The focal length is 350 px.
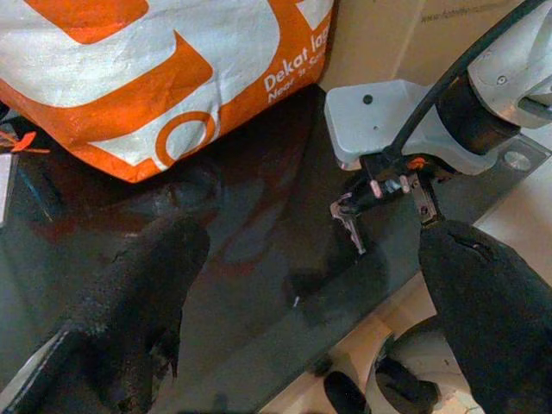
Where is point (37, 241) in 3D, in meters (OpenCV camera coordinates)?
(-0.192, 0.026, 0.276)

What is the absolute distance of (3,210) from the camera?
0.28 meters

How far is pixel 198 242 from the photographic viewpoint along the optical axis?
9.8 centimetres

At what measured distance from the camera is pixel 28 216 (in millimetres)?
286

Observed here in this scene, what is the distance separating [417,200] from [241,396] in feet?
0.55

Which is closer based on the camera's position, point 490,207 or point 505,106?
point 505,106

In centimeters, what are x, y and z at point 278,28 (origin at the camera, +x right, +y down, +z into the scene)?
(-0.1, -15.1, 29.3)

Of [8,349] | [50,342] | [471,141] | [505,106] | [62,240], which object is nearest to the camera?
[50,342]

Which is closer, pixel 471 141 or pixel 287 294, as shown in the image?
pixel 471 141

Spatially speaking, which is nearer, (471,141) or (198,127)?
(471,141)

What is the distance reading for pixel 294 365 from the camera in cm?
24.2

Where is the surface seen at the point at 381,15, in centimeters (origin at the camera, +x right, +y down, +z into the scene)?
(9.3, -17.5, 31.6)

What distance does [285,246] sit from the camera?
0.965 feet

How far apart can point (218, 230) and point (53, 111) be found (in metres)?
0.15

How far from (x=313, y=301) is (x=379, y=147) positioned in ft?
0.44

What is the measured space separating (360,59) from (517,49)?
0.22 m

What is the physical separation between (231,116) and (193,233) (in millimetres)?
246

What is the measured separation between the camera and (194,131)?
11.90 inches

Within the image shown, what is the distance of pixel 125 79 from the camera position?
23.7 centimetres

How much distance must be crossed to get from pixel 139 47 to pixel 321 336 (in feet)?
0.77

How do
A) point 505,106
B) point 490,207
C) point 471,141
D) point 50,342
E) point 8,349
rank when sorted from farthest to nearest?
point 490,207 > point 8,349 > point 471,141 > point 505,106 > point 50,342

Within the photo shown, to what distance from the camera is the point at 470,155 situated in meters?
0.19

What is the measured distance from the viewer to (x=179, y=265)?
0.277 feet
